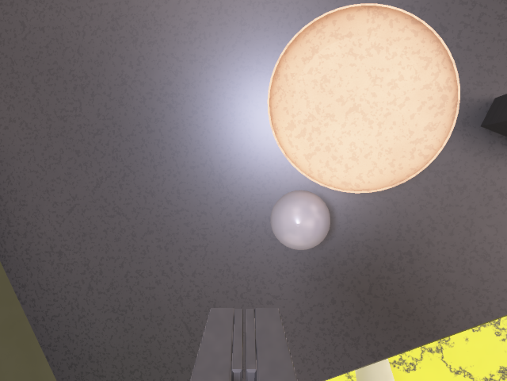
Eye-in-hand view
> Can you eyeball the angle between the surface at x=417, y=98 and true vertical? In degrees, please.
90
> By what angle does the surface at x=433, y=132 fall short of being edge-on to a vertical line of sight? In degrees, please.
60
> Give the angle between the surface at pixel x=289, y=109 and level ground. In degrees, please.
20
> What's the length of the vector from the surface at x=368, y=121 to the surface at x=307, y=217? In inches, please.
4
